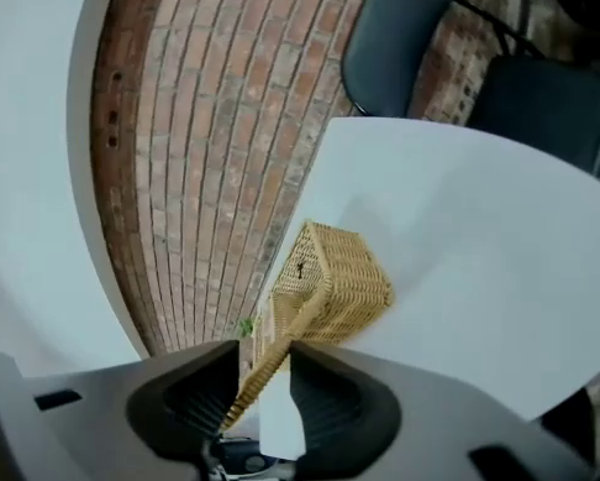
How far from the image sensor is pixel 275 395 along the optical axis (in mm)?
392

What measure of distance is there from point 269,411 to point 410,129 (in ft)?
2.166

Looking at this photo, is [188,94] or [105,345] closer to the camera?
[188,94]

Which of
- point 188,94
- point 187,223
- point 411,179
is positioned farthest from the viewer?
point 187,223

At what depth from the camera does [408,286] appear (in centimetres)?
17.1

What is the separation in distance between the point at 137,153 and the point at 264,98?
0.399 meters

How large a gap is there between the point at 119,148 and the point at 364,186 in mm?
661

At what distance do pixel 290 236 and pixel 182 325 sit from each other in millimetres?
856

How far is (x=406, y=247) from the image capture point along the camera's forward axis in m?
0.186

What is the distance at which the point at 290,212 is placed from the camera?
0.600m

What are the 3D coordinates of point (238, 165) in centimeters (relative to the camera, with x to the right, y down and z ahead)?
(-16.6, -21.5, 48.8)

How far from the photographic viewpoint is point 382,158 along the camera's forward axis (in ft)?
0.834

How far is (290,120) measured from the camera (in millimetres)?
450

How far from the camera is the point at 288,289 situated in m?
0.328

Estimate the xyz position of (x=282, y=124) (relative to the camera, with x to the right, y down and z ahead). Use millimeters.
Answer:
(-38, -307, 452)

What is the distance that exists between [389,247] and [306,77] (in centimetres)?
46.3

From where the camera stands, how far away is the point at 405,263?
182 millimetres

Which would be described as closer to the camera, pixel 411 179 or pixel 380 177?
pixel 411 179

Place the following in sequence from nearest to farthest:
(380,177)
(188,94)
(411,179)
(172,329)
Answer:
(411,179) → (380,177) → (188,94) → (172,329)

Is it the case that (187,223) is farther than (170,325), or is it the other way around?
(170,325)

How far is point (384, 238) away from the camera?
0.720ft

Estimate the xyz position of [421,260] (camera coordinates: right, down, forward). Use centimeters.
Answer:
(11.6, 1.7, 16.7)

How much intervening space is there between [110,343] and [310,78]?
158.7 cm
